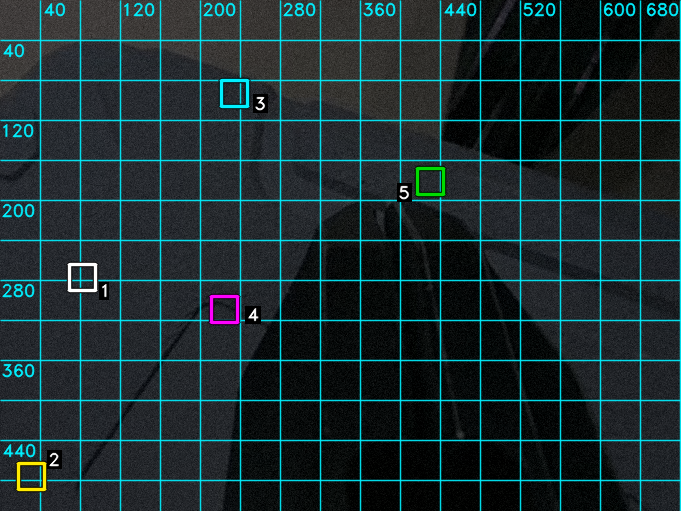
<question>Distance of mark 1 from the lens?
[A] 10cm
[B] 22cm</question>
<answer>A</answer>
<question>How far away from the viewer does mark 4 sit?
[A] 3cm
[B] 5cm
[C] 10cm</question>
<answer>C</answer>
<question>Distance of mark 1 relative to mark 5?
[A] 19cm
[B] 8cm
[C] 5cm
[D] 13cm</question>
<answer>C</answer>
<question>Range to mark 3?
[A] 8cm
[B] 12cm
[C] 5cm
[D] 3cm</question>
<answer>B</answer>
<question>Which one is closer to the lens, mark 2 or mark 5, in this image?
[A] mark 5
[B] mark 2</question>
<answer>B</answer>
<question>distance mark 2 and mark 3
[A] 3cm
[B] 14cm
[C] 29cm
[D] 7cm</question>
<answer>D</answer>
